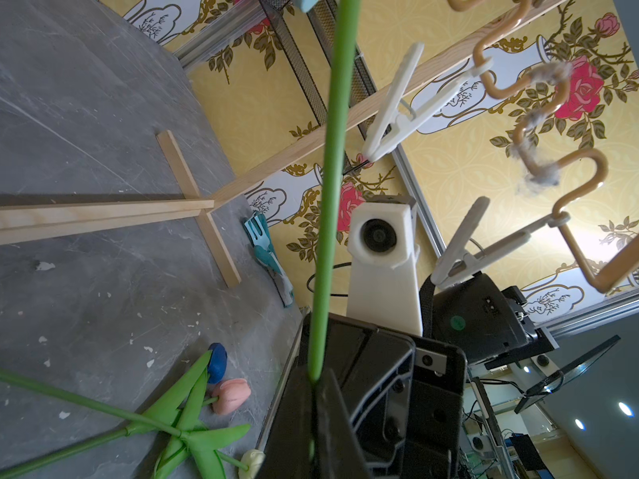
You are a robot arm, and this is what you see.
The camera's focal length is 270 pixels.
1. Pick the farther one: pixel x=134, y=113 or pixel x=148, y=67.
pixel x=148, y=67
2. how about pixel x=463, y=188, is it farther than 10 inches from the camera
yes
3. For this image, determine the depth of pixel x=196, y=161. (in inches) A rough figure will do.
21
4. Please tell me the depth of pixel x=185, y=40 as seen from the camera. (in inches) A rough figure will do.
26
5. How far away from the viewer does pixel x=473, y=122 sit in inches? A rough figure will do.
27
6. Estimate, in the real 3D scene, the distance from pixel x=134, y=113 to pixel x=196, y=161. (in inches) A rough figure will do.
5
